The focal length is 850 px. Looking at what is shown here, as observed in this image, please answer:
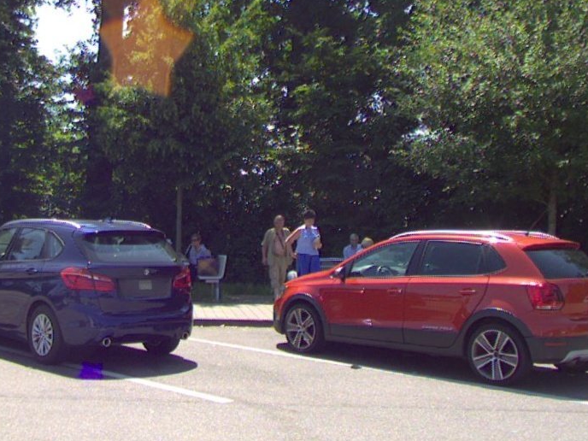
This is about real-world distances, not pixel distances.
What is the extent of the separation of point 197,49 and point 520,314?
36.0 ft

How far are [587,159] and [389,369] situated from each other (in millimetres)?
9979

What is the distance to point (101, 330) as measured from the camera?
8.57 m

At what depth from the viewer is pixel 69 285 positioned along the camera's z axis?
341 inches

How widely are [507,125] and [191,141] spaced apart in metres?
6.51

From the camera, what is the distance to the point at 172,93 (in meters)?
17.9

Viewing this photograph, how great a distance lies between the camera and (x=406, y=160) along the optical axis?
83.2 feet

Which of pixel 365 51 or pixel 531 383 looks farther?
pixel 365 51

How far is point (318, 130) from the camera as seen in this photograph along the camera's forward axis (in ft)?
90.5

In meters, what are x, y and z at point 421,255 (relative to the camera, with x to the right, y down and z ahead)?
(1.31, 0.37, 9.77)

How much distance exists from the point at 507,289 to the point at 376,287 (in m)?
1.48

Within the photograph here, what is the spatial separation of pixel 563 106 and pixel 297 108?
10.1 meters

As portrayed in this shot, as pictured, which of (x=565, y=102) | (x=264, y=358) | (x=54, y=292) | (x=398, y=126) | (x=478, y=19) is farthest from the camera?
(x=398, y=126)

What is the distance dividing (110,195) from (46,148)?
379cm

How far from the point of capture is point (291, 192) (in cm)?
2552

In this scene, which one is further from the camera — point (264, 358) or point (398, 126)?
point (398, 126)

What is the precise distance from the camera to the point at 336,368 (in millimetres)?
9326

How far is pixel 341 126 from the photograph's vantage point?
26.6 metres

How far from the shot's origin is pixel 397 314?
9.82m

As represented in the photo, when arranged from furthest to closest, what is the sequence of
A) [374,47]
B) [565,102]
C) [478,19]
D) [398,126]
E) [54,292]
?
[374,47] > [398,126] > [478,19] > [565,102] > [54,292]

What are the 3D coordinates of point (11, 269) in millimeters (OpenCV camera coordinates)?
(-3250, 549, 9466)

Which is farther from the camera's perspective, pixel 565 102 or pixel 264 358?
pixel 565 102

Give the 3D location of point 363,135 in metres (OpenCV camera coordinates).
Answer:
(1.91, -2.41, 26.22)
